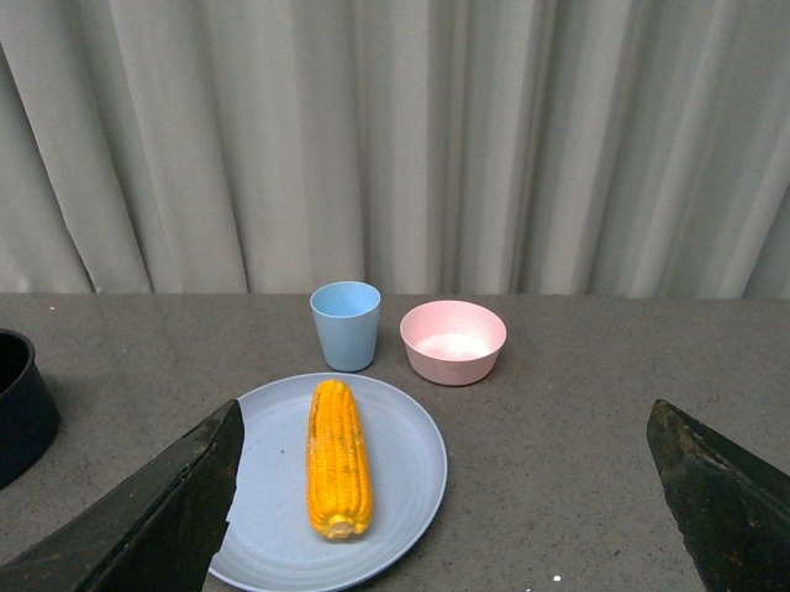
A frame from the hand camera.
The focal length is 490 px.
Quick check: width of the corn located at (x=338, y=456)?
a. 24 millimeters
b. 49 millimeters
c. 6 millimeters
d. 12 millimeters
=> b
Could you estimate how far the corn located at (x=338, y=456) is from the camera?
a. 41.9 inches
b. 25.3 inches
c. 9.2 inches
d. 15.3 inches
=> d
